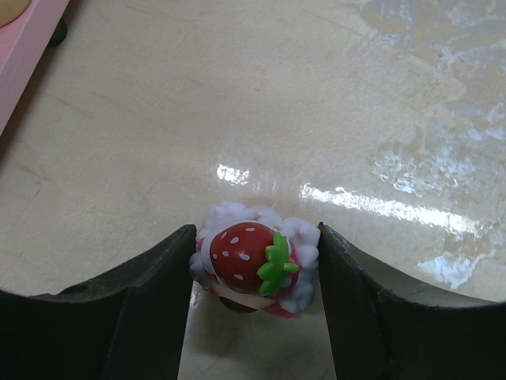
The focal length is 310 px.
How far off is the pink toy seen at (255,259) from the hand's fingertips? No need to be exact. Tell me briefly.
Something like 0.04m.
